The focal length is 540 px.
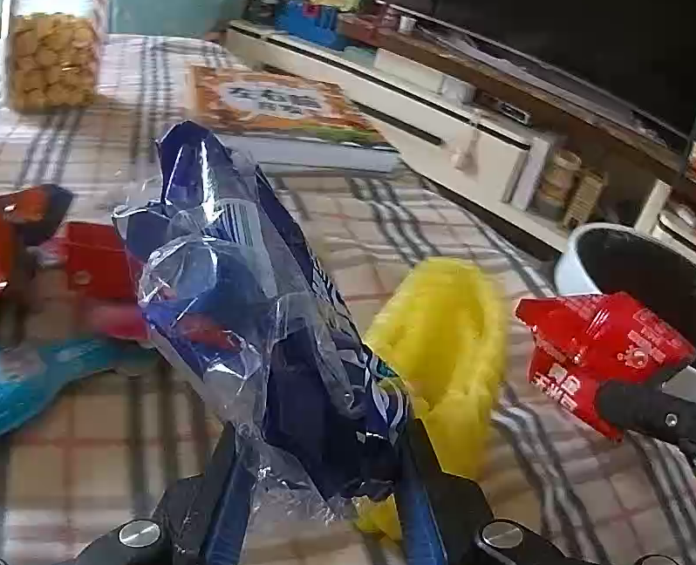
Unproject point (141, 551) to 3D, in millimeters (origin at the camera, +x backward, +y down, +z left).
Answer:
(-69, 40, 30)

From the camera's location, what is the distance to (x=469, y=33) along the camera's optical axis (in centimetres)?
154.3

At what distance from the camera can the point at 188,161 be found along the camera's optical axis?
123 mm

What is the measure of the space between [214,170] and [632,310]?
201 mm

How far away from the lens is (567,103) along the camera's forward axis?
4.490ft

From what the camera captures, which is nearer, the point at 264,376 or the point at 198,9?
the point at 264,376

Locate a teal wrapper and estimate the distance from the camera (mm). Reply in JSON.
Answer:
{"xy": [14, 384], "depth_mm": 171}

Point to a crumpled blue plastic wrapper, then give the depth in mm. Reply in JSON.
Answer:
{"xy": [249, 302], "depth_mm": 103}

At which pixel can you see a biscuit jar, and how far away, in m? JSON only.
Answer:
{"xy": [53, 44], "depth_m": 0.371}

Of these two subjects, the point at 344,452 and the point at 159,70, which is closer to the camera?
the point at 344,452

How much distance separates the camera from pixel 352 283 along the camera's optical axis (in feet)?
0.957

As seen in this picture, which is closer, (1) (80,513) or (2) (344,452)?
(2) (344,452)

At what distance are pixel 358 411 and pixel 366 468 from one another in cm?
1.2

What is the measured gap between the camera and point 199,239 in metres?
0.110

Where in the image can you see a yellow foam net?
[446,350]

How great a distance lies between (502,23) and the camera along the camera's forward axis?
147.4cm

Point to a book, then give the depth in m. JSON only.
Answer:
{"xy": [289, 119], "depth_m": 0.426}

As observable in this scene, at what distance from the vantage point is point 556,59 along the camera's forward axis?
56.12 inches

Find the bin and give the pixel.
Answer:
(585,249)

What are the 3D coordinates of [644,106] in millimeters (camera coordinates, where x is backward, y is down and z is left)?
(-1313, -503, -847)

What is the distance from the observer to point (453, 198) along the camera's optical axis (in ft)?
5.212

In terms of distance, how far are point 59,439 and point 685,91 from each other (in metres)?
1.585

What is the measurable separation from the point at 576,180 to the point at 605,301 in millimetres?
1332
